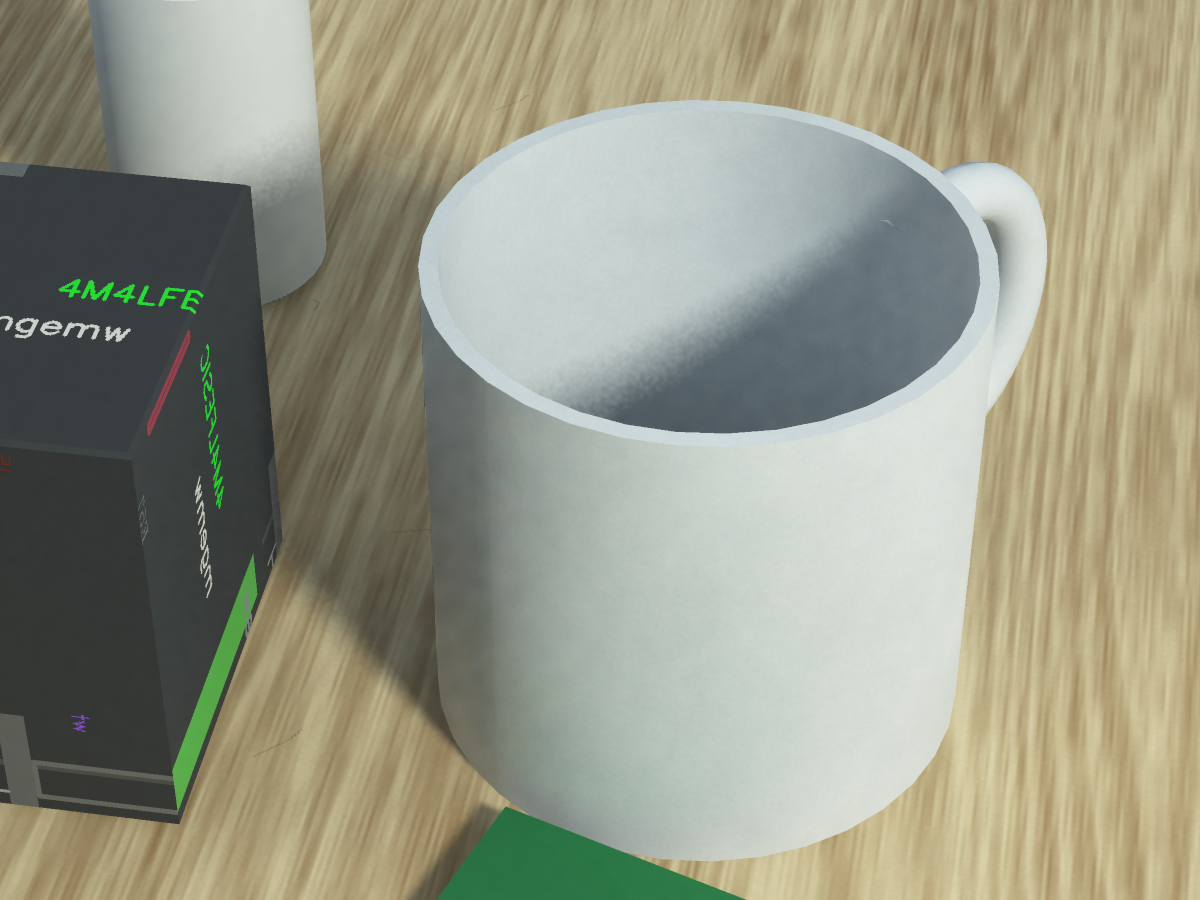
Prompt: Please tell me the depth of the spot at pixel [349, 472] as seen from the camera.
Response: It's about 22.1 in away.

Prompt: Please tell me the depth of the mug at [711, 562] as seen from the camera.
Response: It's about 17.5 in away.

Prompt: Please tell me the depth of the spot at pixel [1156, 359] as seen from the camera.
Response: It's about 23.1 in away.

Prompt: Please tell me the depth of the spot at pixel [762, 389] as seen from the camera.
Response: It's about 21.0 in away.

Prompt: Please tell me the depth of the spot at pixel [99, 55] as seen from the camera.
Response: It's about 22.5 in away.

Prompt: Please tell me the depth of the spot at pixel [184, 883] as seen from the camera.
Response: It's about 19.0 in away.

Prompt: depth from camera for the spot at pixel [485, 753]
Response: I'd say 19.5 in.

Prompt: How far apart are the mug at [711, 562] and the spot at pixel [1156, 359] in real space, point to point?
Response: That's roughly 6.9 in.

